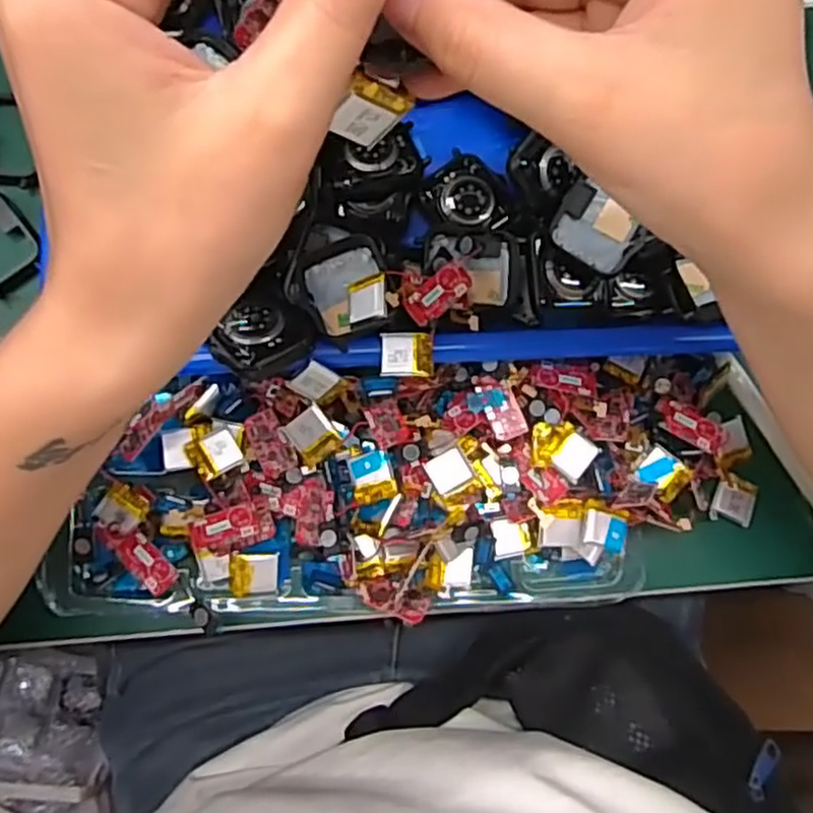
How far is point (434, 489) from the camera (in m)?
0.306
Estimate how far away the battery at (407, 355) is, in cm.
30.3
